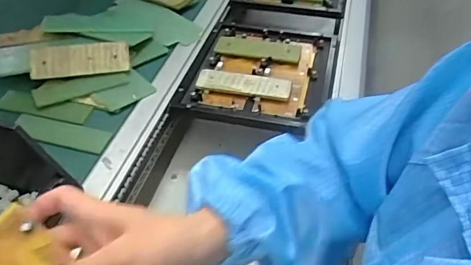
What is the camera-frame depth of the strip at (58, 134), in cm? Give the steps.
Edges: (15, 122), (107, 144)
True size across the view ≈ 13.3 cm
Size in pixels = √((107 − 15)² + (144 − 122)²) = 95 px
Focal length ≈ 440 px
Depth = focal length × true size / size in pixels = 440 × 13.3 / 95 = 61.6 cm
